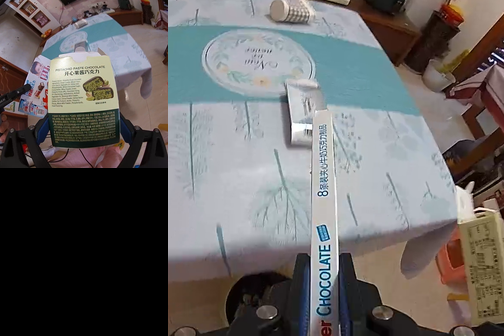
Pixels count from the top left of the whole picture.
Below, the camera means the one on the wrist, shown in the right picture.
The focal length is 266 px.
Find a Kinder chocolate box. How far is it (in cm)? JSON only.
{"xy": [324, 248], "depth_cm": 11.6}
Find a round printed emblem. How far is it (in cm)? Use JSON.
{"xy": [258, 63], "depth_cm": 40.4}
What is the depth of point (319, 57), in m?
0.471
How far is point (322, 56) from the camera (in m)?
0.477
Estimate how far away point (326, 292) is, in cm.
10.4
